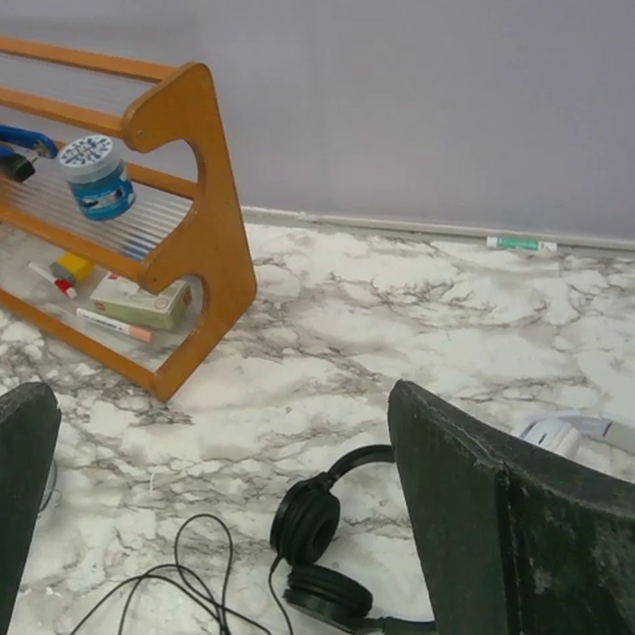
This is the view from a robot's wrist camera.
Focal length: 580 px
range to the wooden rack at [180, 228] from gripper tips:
0.43 meters
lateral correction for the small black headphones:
right
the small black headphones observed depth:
0.43 meters
